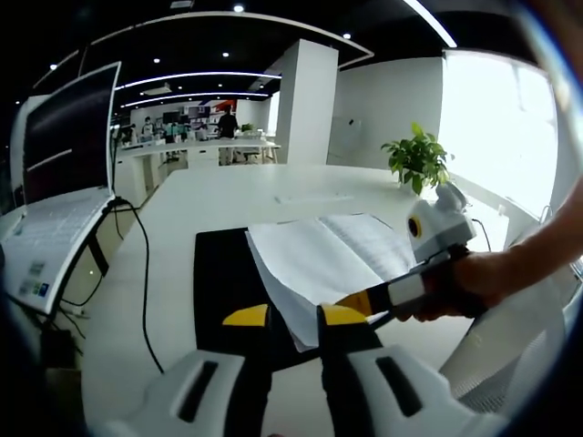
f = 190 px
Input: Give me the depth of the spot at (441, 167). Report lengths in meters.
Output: 0.731 m
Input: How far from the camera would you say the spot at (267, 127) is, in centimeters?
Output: 611.7 cm
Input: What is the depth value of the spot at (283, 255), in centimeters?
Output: 35.3 cm
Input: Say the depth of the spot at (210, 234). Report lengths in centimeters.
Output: 39.3 cm
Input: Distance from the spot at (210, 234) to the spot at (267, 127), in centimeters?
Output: 659.2 cm
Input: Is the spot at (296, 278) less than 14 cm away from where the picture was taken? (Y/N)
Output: N
